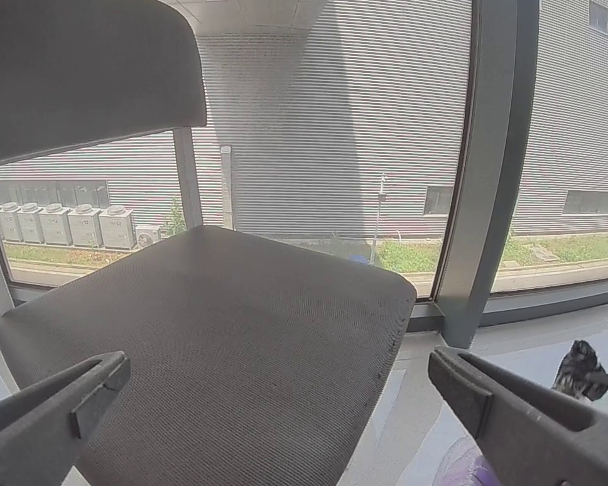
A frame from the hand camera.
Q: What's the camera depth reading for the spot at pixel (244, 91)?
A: Approx. 27.2 inches.
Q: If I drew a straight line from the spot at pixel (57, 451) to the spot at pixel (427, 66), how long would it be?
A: Approx. 34.4 inches.
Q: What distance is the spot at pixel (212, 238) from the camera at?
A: Approx. 19.1 inches.
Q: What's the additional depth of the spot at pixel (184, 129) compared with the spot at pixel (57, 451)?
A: Approx. 17.5 inches.
